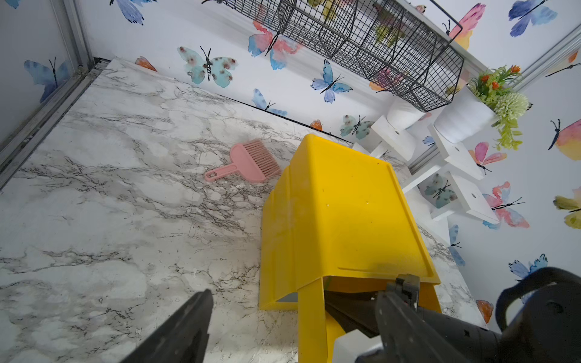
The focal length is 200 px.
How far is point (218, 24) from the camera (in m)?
0.499
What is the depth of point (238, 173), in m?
0.489
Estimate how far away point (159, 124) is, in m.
0.462
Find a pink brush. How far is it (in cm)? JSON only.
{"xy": [248, 162], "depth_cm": 51.2}
